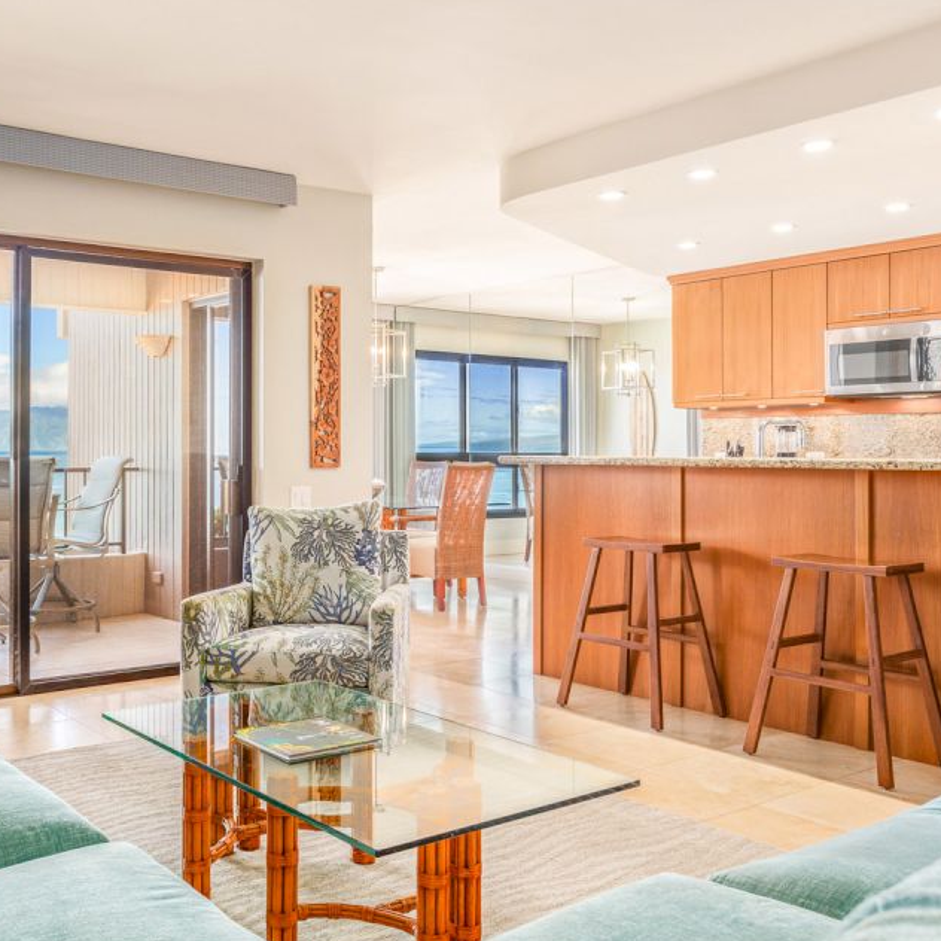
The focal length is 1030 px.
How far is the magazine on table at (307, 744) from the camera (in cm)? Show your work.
Endpoints: (234, 735), (379, 741)
Real size ~ 33.6 cm
Apparent size = sqrt((379 - 234)**2 + (741 - 735)**2) = 145 px
Depth = focal length * real size / apparent size = 1030 * 33.6 / 145 = 238.7 cm
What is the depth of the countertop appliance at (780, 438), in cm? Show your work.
Endpoints: (755, 438), (806, 438)
Real size ~ 36.2 cm
Apparent size = 806 - 755 = 51 px
Depth = focal length * real size / apparent size = 1030 * 36.2 / 51 = 731.1 cm
